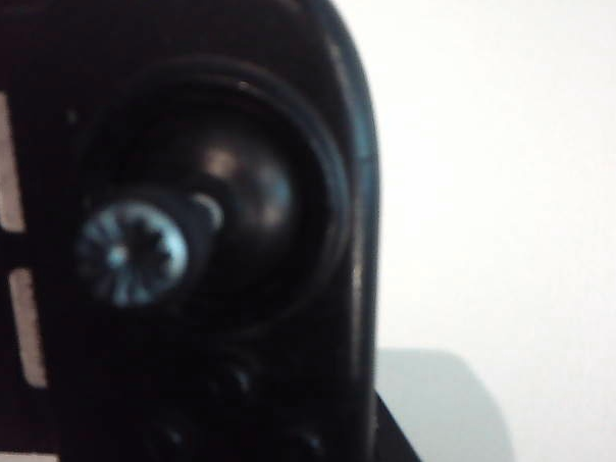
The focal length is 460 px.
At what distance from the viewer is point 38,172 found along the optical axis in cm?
6.2

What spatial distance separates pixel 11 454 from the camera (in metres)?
0.08

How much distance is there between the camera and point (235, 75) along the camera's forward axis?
0.175 ft

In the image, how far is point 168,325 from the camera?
6.1 cm

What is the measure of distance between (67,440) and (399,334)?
6.5 centimetres

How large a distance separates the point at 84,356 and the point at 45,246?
0.02 metres

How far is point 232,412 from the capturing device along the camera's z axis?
6.2cm

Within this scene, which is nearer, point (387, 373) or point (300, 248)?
point (300, 248)

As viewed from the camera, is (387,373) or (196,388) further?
(387,373)

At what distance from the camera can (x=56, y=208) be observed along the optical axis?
62 mm

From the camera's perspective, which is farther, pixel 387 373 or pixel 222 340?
pixel 387 373

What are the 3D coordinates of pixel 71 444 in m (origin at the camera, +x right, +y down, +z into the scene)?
(-0.034, 0.031, 0.068)

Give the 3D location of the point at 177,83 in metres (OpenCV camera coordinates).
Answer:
(-0.015, -0.018, 0.055)

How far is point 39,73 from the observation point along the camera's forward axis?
0.06 metres

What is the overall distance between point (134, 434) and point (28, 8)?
5.8cm

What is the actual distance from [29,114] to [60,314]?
27mm

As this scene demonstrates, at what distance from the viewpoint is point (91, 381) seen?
0.07 meters

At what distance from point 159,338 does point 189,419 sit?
0.01m

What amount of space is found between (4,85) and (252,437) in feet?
0.19

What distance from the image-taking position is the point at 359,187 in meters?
0.05

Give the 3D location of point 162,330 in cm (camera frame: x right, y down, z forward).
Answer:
(-1.9, 1.3, 6.2)
